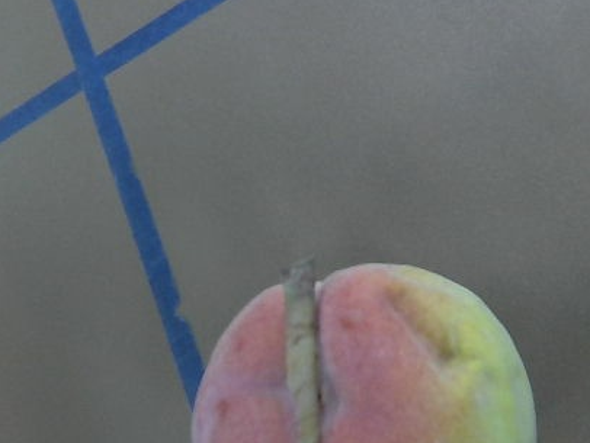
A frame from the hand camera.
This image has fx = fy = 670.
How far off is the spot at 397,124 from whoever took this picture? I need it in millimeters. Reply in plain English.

About 221 mm from the camera.

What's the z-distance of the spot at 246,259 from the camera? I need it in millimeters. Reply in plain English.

About 235 mm.

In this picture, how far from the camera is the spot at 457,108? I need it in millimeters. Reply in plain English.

That's 214 mm.

